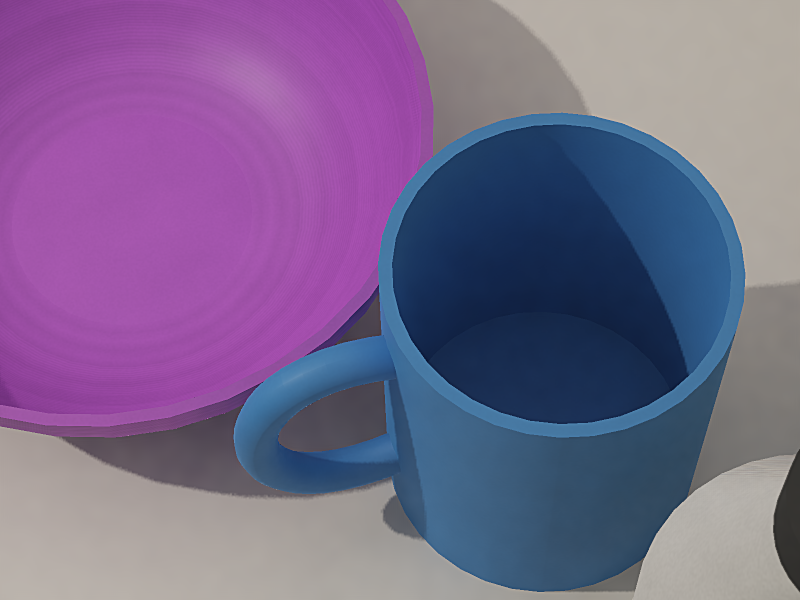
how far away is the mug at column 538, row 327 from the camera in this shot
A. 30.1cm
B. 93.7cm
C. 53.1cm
C
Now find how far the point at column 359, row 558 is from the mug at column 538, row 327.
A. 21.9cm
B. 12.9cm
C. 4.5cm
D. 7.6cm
D
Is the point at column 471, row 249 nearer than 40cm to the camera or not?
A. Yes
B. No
B
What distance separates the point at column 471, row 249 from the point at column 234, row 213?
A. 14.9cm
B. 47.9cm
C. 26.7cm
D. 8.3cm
D
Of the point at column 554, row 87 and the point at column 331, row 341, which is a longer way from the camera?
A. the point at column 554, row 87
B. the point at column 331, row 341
A
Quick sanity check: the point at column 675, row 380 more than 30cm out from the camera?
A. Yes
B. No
A
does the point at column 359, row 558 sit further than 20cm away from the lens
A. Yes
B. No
A
